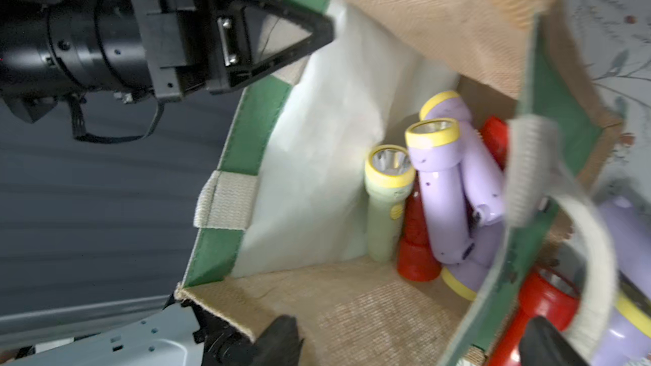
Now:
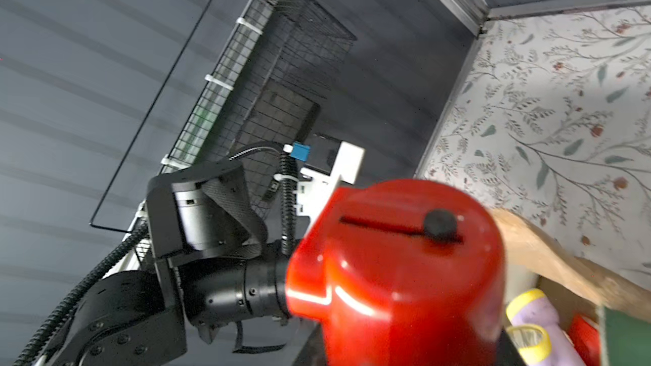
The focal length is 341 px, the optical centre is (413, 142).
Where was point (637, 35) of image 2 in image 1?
out of view
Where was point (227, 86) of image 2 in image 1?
out of view
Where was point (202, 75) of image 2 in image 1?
out of view
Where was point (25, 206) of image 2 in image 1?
out of view
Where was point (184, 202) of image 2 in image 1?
out of view
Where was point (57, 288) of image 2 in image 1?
out of view
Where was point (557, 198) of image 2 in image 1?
hidden
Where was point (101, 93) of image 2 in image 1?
out of view
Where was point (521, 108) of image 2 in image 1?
out of view
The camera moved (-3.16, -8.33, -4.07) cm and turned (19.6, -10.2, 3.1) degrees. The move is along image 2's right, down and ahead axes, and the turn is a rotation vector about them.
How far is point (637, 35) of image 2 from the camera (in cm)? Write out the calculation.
Match in image 1: out of view, so can't triangulate
Estimated depth ~ 45.0 cm
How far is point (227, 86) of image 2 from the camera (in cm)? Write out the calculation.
Match in image 1: out of view, so can't triangulate
Estimated depth ~ 49.7 cm
